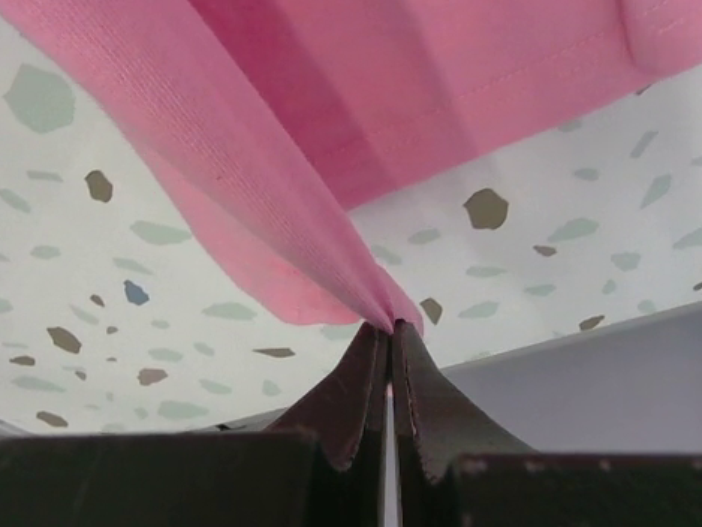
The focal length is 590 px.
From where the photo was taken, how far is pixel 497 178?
18.2 centimetres

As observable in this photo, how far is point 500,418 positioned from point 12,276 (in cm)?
22.3

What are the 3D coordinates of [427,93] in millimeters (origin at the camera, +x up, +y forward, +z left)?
(46, 157, -21)

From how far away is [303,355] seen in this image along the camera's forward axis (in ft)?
0.89

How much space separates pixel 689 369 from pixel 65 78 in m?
0.26

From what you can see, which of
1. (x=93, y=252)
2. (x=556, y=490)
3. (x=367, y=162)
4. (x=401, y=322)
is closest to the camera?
(x=556, y=490)

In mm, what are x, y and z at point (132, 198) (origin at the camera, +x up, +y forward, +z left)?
(22, 200, 72)

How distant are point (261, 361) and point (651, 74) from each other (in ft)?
0.66

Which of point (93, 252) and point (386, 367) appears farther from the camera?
point (93, 252)

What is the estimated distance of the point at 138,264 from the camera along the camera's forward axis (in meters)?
0.23

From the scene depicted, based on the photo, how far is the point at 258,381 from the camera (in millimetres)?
291

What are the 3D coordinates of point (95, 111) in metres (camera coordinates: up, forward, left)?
(0.044, 0.174, 0.073)

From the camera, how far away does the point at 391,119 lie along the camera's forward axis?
0.17 meters

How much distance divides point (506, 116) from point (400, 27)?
0.04 m

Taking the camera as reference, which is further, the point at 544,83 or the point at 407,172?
the point at 407,172

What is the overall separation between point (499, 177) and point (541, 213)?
0.073ft

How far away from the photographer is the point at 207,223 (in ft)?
0.66

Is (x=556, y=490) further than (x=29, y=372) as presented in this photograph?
No

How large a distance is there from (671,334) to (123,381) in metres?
0.26

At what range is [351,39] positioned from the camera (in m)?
0.15

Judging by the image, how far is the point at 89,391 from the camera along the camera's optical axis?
1.015ft

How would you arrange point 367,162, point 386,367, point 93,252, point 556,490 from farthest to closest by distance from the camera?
point 93,252 > point 367,162 > point 386,367 > point 556,490

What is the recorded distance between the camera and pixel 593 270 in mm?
212
